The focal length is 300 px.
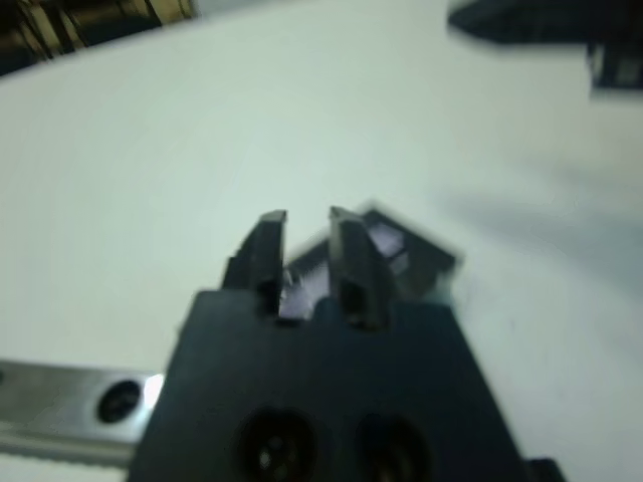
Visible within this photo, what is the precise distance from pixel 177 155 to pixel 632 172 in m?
0.345

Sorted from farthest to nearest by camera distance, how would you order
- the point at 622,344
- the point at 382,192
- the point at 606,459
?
the point at 382,192, the point at 622,344, the point at 606,459

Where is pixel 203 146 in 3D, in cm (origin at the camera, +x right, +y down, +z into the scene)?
(-8.8, -8.4, 25.9)

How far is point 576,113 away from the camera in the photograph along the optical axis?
0.253 metres

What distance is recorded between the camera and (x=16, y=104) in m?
0.352

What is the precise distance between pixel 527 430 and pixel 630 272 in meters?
0.111

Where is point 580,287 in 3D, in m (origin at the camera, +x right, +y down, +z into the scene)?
(0.140, 0.023, 0.147)

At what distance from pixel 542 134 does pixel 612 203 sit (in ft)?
0.269

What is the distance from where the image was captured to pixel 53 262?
0.183 metres

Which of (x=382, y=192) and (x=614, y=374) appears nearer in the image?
(x=614, y=374)

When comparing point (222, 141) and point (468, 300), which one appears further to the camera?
point (222, 141)

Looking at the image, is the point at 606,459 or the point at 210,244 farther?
the point at 210,244

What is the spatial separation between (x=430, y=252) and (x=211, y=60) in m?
0.394

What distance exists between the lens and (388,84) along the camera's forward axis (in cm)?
31.3

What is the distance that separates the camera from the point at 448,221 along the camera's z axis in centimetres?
18.3

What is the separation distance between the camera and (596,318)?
5.36 inches

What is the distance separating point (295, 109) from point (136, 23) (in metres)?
2.050

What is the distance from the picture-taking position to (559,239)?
0.168 meters

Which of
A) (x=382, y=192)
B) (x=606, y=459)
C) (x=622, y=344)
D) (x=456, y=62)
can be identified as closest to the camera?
(x=606, y=459)

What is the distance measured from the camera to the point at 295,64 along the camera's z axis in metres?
0.364

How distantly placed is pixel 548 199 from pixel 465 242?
2.82 inches

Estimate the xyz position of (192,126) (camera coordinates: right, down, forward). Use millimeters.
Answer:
(-107, -111, 283)

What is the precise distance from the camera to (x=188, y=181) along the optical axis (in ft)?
0.746
